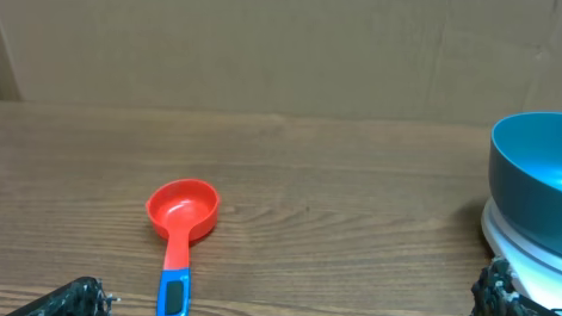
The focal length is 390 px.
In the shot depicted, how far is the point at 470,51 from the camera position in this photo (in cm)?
54.8

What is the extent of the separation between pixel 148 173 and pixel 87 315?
1.287 feet

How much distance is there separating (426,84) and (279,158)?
0.853 ft

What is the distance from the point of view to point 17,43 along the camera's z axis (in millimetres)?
607

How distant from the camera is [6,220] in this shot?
388mm

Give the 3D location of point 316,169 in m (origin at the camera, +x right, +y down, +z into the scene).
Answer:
(0.044, 0.015, 0.473)

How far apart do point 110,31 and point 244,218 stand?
1.256ft

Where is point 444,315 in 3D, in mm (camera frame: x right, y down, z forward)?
(125, 120, 288)

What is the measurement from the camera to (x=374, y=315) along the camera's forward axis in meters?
0.29

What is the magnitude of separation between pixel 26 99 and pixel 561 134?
29.79 inches

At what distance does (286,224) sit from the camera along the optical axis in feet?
1.25

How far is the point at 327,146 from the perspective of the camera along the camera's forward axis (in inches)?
20.72

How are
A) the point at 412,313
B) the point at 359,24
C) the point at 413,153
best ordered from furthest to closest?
the point at 359,24
the point at 413,153
the point at 412,313

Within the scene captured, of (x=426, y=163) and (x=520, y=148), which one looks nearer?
(x=520, y=148)

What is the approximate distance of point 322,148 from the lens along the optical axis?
1.704ft

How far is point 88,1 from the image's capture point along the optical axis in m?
0.57

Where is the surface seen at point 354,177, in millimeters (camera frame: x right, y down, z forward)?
(88, 23, 459)

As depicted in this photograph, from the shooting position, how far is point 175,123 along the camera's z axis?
587mm

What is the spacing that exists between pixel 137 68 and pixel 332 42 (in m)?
0.30

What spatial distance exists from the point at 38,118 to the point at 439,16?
609 millimetres

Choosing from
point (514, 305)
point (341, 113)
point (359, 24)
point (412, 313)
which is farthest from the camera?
point (341, 113)

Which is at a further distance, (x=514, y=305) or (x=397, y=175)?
(x=397, y=175)

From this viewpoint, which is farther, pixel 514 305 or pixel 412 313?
pixel 412 313
